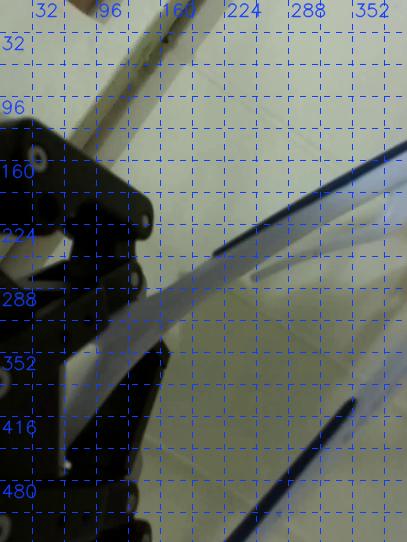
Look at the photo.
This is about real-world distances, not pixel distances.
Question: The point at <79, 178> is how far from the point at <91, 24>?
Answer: 118 mm

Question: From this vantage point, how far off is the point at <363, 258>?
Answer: 217 mm

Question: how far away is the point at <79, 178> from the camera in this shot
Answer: 100 mm

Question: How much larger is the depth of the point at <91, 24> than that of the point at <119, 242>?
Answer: 52 mm

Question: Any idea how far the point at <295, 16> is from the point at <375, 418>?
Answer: 211 mm

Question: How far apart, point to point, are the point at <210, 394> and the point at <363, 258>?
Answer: 106 mm

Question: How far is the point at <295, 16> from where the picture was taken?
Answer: 213 mm

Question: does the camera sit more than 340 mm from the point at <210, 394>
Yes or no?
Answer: No

